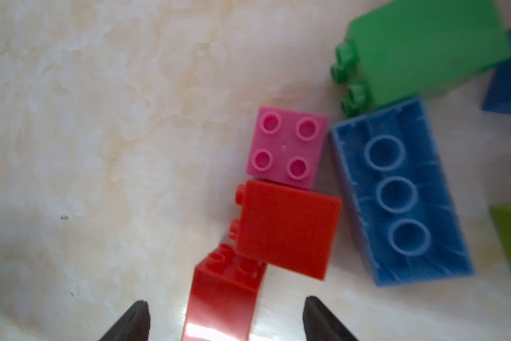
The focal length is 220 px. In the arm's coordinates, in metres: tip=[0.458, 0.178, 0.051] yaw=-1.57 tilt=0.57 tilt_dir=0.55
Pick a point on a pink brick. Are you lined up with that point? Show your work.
Pink brick: pixel (288, 147)
Going straight down, the gripper lands at: (231, 305)
Error right in the image ≈ 0.025 m
Error up in the image ≈ 0.068 m
Image right, in the arm's axes = (cos(yaw), sin(yaw)) = (cos(-1.57), sin(-1.57)) = (0.001, -1.000)
Image up, in the arm's axes = (-sin(yaw), cos(yaw)) = (1.000, 0.001)
Move = error right × image right + error up × image up = 0.025 × (0.001, -1.000) + 0.068 × (1.000, 0.001) = (0.068, -0.025) m
Goal = tip + move = (0.458, 0.178) + (0.068, -0.025) = (0.526, 0.153) m
Distance to move = √(0.068² + (-0.025)²) = 0.072 m
Lined up (within 0.02 m)? 0.072 ≥ 0.02, so no
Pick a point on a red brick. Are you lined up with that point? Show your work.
Red brick: pixel (222, 314)
Going straight down, the gripper lands at: (231, 305)
Error right in the image ≈ -0.004 m
Error up in the image ≈ -0.005 m
Image right, in the arm's axes = (cos(yaw), sin(yaw)) = (cos(-1.57), sin(-1.57)) = (0.001, -1.000)
Image up, in the arm's axes = (-sin(yaw), cos(yaw)) = (1.000, 0.001)
Move = error right × image right + error up × image up = -0.004 × (0.001, -1.000) + (-0.005) × (1.000, 0.001) = (-0.005, 0.004) m
Goal = tip + move = (0.458, 0.178) + (-0.005, 0.004) = (0.453, 0.182) m
Distance to move = √((-0.005)² + 0.004²) = 0.006 m
Lined up (within 0.02 m)? 0.006 < 0.02, so yes
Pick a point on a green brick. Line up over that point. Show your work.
Green brick: pixel (421, 51)
Going straight down, the gripper lands at: (231, 305)
Error right in the image ≈ 0.069 m
Error up in the image ≈ 0.094 m
Image right, in the arm's axes = (cos(yaw), sin(yaw)) = (cos(-1.57), sin(-1.57)) = (0.001, -1.000)
Image up, in the arm's axes = (-sin(yaw), cos(yaw)) = (1.000, 0.001)
Move = error right × image right + error up × image up = 0.069 × (0.001, -1.000) + 0.094 × (1.000, 0.001) = (0.094, -0.069) m
Goal = tip + move = (0.458, 0.178) + (0.094, -0.069) = (0.552, 0.109) m
Distance to move = √(0.094² + (-0.069)²) = 0.117 m
Already lined up (within 0.02 m)? 0.117 ≥ 0.02, so no
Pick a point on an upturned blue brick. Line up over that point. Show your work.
Upturned blue brick: pixel (401, 192)
Going straight down, the gripper lands at: (231, 305)
Error right in the image ≈ 0.068 m
Error up in the image ≈ 0.049 m
Image right, in the arm's axes = (cos(yaw), sin(yaw)) = (cos(-1.57), sin(-1.57)) = (0.001, -1.000)
Image up, in the arm's axes = (-sin(yaw), cos(yaw)) = (1.000, 0.001)
Move = error right × image right + error up × image up = 0.068 × (0.001, -1.000) + 0.049 × (1.000, 0.001) = (0.049, -0.068) m
Goal = tip + move = (0.458, 0.178) + (0.049, -0.068) = (0.507, 0.110) m
Distance to move = √(0.049² + (-0.068)²) = 0.084 m
Already lined up (within 0.02 m)? 0.084 ≥ 0.02, so no
